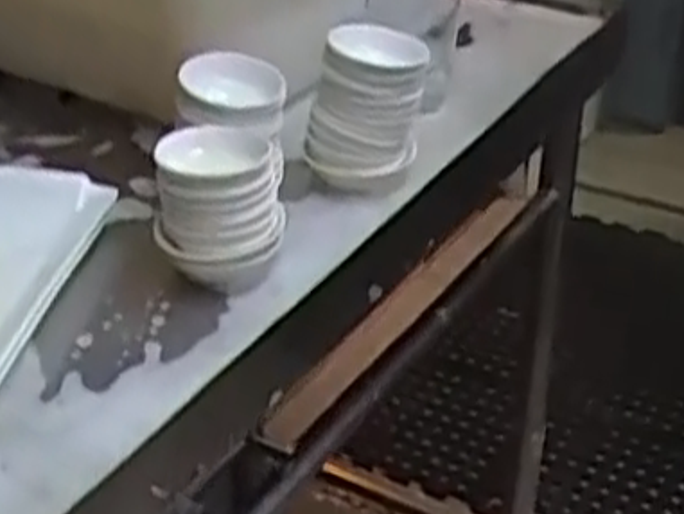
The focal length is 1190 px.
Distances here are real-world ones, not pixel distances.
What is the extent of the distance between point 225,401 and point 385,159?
275 millimetres

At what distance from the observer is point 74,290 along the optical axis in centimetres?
81.7

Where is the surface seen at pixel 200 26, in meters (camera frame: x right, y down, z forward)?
(-0.134, -0.217, 1.140)

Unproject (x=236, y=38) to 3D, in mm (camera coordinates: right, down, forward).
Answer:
(-99, -205, 1135)

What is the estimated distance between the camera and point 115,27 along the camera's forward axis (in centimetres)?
92.9

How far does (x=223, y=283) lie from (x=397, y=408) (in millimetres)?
1266

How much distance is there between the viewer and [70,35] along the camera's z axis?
3.230 feet

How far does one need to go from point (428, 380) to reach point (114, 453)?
4.746ft

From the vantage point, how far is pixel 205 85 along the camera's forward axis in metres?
0.87

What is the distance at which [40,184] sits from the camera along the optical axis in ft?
2.85

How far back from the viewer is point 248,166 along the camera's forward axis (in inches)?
32.31

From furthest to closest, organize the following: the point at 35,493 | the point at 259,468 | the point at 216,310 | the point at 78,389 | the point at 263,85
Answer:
the point at 259,468 > the point at 263,85 > the point at 216,310 > the point at 78,389 > the point at 35,493

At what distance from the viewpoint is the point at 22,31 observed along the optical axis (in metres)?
1.04

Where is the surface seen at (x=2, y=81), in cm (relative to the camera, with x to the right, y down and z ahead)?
(-31.7, -16.3, 113.0)

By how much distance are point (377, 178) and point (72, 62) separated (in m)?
0.29

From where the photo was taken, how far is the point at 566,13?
1272mm

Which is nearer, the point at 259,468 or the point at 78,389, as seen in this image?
the point at 78,389

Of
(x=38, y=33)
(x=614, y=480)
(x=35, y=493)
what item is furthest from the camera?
(x=614, y=480)

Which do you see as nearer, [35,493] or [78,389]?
[35,493]

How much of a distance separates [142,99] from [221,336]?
26.5cm

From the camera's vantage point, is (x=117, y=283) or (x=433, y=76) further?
(x=433, y=76)

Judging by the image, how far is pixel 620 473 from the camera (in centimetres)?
191.1

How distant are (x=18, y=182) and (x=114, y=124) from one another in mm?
207
